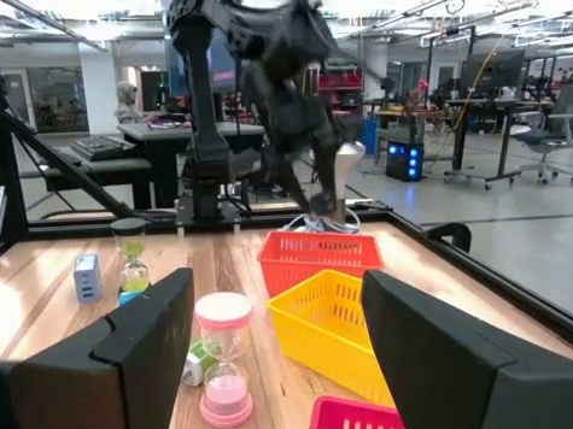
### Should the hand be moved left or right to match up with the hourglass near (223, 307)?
Left

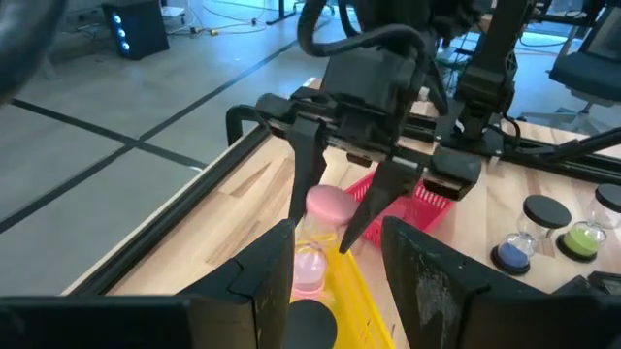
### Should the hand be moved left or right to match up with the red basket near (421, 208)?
Right

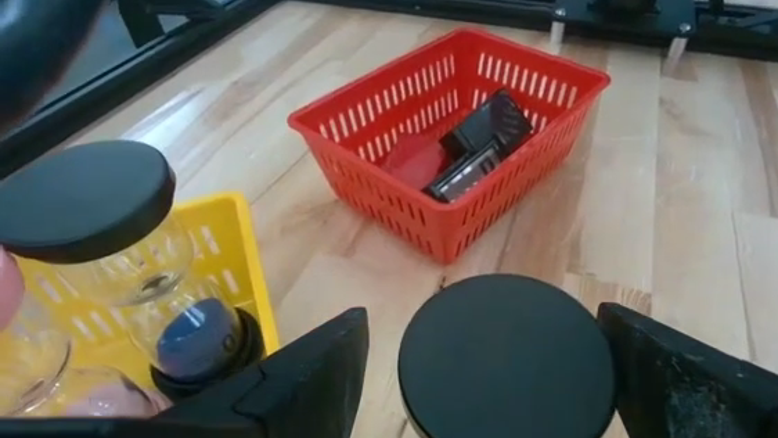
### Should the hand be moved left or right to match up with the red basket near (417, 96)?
Left

